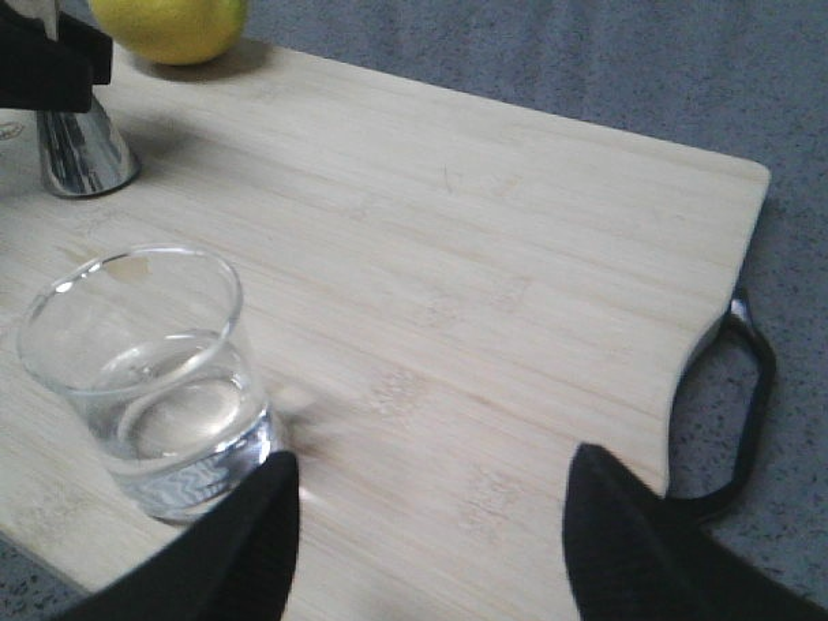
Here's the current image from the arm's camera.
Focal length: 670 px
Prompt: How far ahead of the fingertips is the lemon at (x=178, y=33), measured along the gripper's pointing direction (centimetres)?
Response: 27.1 cm

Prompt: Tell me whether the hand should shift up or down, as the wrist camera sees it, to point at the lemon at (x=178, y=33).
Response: Up

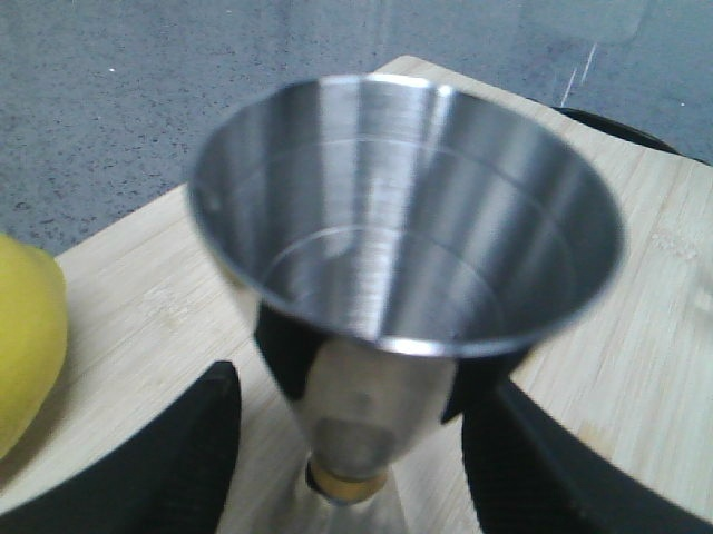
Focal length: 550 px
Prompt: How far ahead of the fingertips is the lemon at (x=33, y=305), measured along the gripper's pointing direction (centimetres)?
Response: 2.2 cm

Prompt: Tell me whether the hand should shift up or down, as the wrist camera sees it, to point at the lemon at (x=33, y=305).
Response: Up

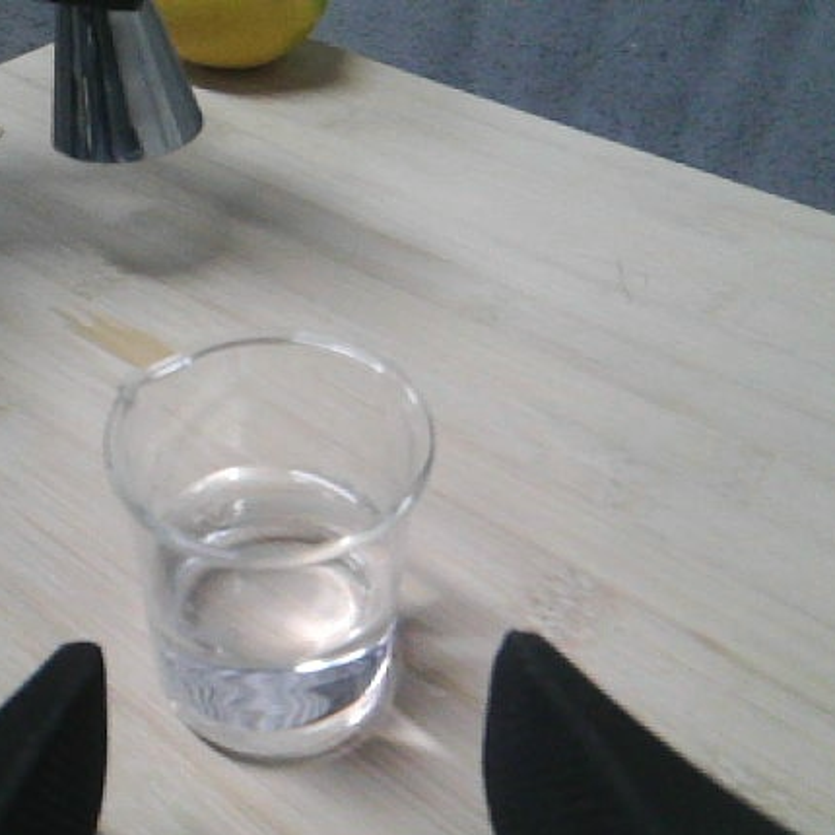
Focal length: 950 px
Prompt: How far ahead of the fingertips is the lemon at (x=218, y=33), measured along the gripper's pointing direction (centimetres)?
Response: 26.7 cm

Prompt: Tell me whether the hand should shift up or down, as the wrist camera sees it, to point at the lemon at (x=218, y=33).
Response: Up

